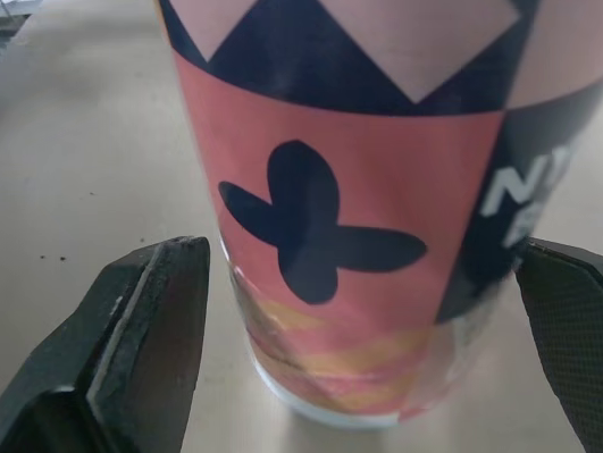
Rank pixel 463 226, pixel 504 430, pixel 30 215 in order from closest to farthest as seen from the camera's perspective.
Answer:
pixel 463 226 < pixel 504 430 < pixel 30 215

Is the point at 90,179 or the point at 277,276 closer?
the point at 277,276

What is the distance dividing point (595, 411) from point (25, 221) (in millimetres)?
166

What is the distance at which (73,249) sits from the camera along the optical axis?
143mm

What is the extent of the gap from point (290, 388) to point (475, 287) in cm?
4.9

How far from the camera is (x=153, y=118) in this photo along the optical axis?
0.192 m

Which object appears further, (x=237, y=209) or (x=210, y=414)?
(x=210, y=414)

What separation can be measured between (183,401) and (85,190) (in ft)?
0.362

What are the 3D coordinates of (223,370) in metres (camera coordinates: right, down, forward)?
(-0.019, 0.036, 0.112)

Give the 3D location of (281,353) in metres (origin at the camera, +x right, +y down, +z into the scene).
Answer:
(-0.004, 0.026, 0.092)

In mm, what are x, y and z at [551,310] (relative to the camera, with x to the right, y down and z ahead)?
(47, 16, 81)

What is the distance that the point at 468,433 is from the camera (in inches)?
3.82

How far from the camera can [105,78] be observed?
0.220 meters

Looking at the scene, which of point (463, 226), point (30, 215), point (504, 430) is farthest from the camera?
point (30, 215)

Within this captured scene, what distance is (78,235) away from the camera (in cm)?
14.7

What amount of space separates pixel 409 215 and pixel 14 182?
6.52 inches

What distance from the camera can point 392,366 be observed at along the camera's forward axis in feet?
0.272

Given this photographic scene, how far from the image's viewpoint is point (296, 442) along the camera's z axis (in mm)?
100

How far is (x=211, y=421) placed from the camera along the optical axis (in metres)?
0.104

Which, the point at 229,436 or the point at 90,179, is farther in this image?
the point at 90,179

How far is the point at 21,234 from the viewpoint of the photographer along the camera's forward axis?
149mm

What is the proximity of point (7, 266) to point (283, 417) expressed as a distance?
99mm
